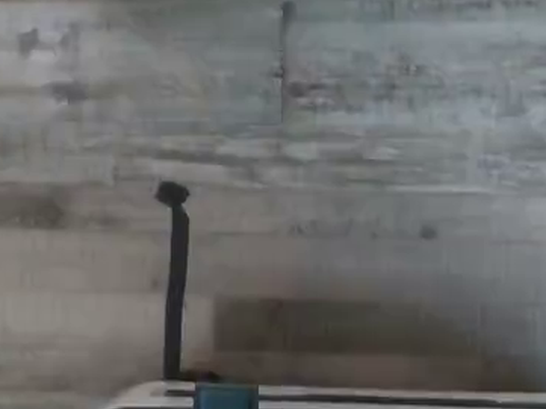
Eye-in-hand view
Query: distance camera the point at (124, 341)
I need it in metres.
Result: 0.969 metres
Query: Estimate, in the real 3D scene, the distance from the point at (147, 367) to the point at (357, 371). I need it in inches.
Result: 8.7 inches
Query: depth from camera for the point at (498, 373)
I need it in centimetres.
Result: 92.9 centimetres
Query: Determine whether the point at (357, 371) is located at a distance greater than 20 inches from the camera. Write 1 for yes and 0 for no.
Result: 1
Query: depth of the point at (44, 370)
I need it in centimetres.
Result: 97.6 centimetres
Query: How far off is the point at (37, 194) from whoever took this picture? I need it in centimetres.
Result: 98.2 centimetres
